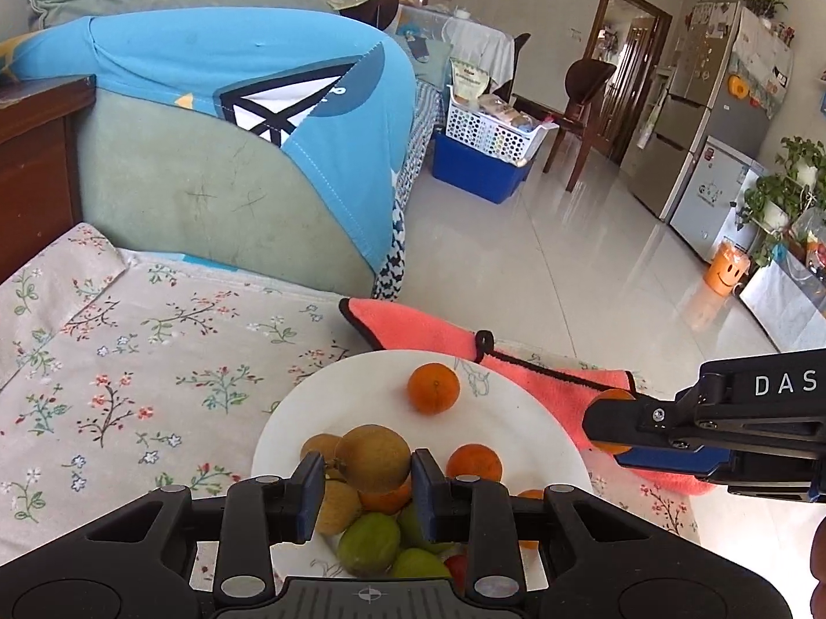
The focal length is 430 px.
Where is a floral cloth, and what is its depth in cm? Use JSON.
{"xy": [111, 375], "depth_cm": 26.0}
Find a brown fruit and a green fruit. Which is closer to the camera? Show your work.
Brown fruit: pixel (372, 457), depth ~ 14.9 cm
Green fruit: pixel (369, 545), depth ~ 18.8 cm
Compare the depths: 14.9 < 18.8
Answer: brown fruit
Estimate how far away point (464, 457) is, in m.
0.232
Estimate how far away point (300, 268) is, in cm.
38.2
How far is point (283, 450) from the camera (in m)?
0.235
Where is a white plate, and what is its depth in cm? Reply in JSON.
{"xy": [362, 389], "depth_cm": 28.0}
